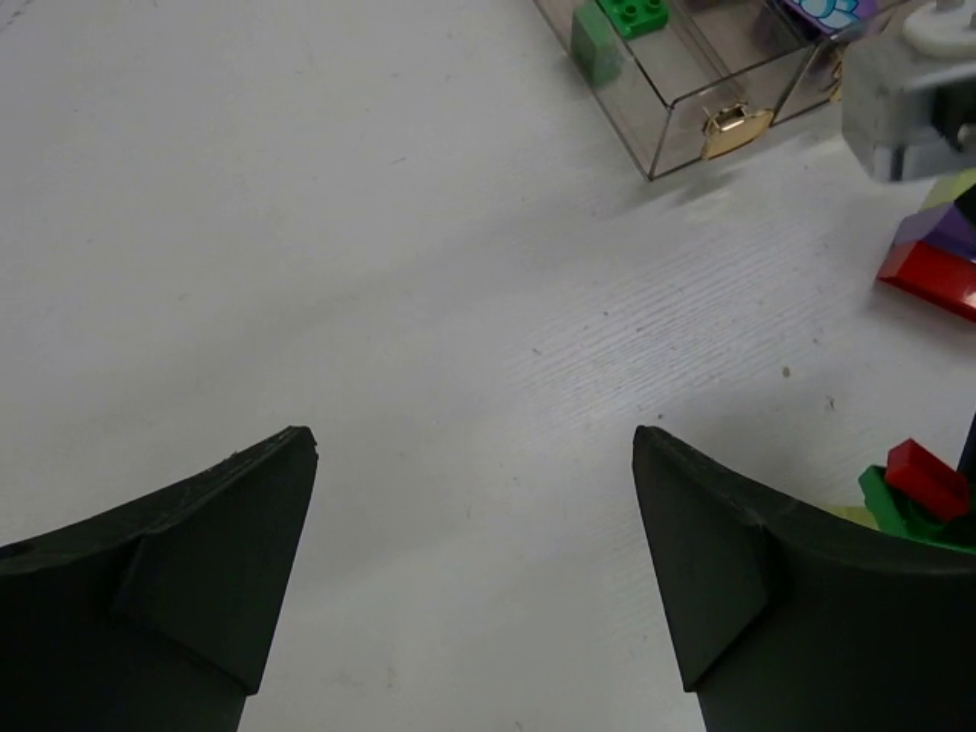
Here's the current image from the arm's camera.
Counting pixel columns from the left edge, does the purple lego at x=940, y=227 come before the middle column?
[a] no [b] yes
Answer: a
If the arm picks up objects in order from the left of the image to the right, which does it grab first, the green lego at x=638, y=22 or the purple lego at x=940, y=227?
[a] the green lego [b] the purple lego
Answer: a
